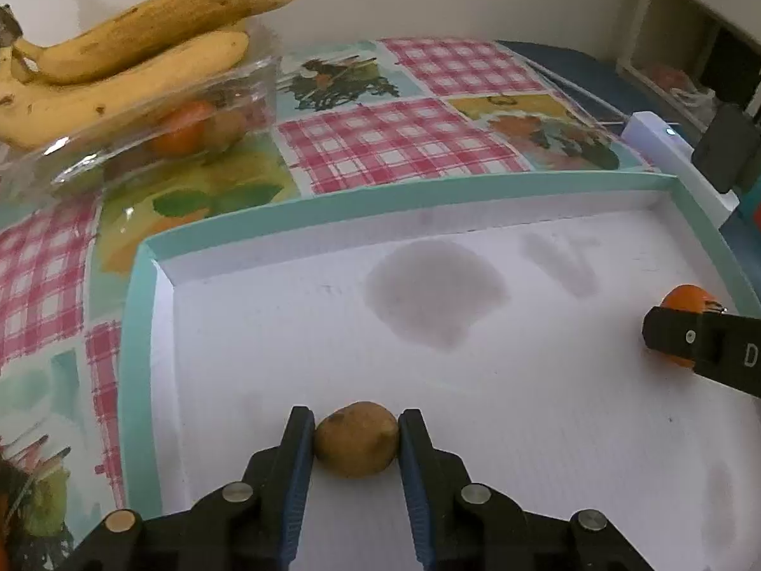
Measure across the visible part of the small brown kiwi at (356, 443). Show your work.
Real size ≈ 2.4 cm
Opposite edges: (356, 402), (356, 479)
Size in the image = 479 - 402 = 77 px
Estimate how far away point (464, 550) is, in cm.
6.7
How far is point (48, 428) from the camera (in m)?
0.128
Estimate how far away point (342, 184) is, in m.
0.189
